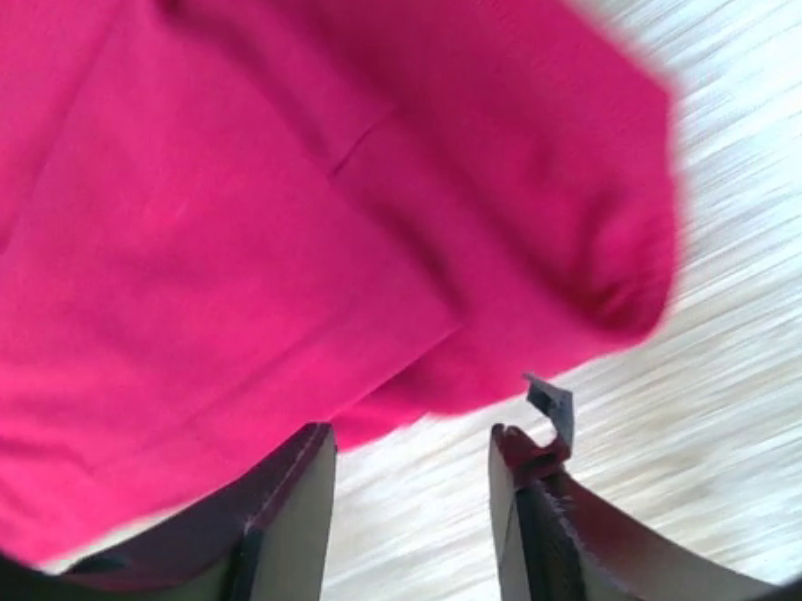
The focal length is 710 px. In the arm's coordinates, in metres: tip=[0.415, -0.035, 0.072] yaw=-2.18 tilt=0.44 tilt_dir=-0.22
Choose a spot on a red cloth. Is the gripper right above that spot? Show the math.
Red cloth: at (198, 192)
Spot straight below the gripper: (441, 353)
Gap right in the picture ≈ -0.066 m
Gap up in the picture ≈ 0.039 m
Picture right, in the arm's axes = (cos(yaw), sin(yaw)) = (cos(-2.18), sin(-2.18)) = (-0.572, -0.820)
Picture up, in the arm's axes = (-sin(yaw), cos(yaw)) = (0.820, -0.572)
Move = gap right × picture right + gap up × picture up = -0.066 × (-0.572, -0.820) + 0.039 × (0.820, -0.572) = (0.070, 0.032) m
Target = tip + move = (0.415, -0.035) + (0.070, 0.032) = (0.485, -0.003) m
Length of the move = √(0.070² + 0.032²) = 0.077 m
Lined up (within 0.02 m)? 0.077 ≥ 0.02, so no
